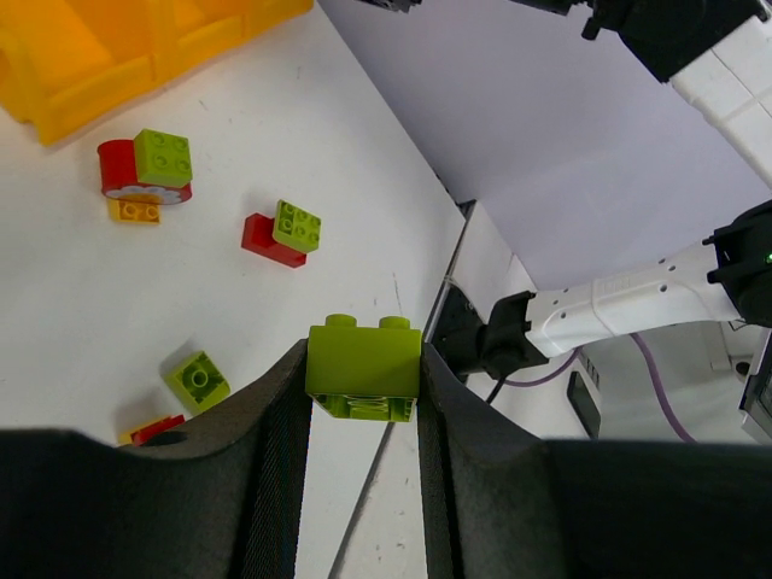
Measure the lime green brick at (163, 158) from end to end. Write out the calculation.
Real span ~ 3.5 cm
Edges: (163, 133), (163, 185)
Span in the image = 185 - 133 = 52 px
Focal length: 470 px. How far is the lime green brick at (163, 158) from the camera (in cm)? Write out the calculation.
Depth = focal length * real span / span in the image = 470 * 3.5 / 52 = 31.6 cm
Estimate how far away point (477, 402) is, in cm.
9.7
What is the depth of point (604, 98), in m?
0.610
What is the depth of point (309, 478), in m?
0.450
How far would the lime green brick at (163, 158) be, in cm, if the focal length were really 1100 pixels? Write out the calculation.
Depth = focal length * real span / span in the image = 1100 * 3.5 / 52 = 74.0 cm
